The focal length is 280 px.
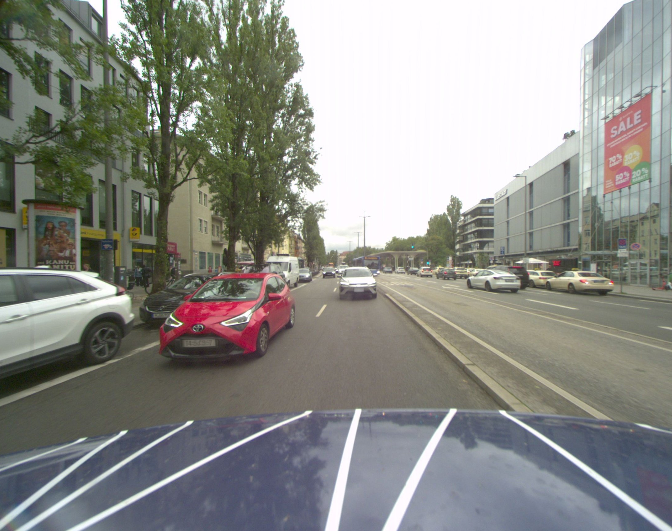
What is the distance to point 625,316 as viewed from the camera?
8.35 m

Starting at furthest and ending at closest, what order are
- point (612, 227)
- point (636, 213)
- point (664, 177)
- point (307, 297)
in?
point (636, 213) > point (612, 227) > point (664, 177) > point (307, 297)

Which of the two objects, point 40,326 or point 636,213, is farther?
point 636,213

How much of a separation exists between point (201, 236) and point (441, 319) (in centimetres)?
3966

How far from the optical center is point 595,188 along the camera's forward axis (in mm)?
26520

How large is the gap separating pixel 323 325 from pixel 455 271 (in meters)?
29.6

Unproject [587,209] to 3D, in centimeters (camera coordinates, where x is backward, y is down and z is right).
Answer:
(-2732, -589, 2643)

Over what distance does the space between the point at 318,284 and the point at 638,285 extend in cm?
2688

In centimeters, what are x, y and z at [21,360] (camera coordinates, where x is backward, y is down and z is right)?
(-400, 123, -405)

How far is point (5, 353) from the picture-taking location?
3.84 metres

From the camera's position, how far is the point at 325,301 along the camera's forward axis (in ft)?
45.0

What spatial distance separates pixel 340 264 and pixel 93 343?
45.4 metres

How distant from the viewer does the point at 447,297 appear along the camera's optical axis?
12567 millimetres

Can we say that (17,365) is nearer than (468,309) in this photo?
Yes

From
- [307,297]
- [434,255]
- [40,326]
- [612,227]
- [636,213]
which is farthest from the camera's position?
[434,255]

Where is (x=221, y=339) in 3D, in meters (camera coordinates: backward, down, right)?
(-4.49, 1.14, -1.74)

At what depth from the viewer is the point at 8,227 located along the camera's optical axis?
15.7 meters

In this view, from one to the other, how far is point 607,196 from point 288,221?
3183 centimetres

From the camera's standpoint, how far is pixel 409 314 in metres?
8.51

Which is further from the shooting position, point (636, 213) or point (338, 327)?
point (636, 213)

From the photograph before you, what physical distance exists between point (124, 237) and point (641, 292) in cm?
3667

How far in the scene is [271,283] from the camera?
644 cm

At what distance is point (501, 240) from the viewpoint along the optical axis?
65.4 metres
